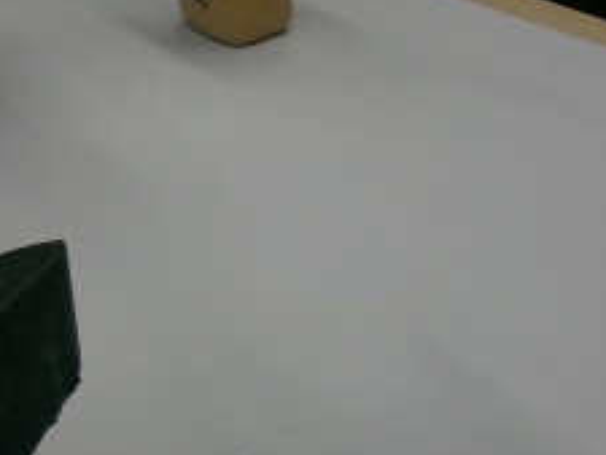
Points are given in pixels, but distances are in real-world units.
Determine the distance from the point at column 297, row 294 to the point at column 329, row 17.

Looks like 27.8 centimeters.

Report the depth value at the point at column 297, row 294.

Estimated at 23.8 centimeters.

Which is nearer in depth, the point at column 329, row 17 or the point at column 111, row 286?

It looks like the point at column 111, row 286 is nearer.

The point at column 397, row 356 is how far from the camera?

Around 21.5 centimeters.

Would you say the point at column 405, row 168 sits under 70 centimeters away from the camera? Return a boolean.

True

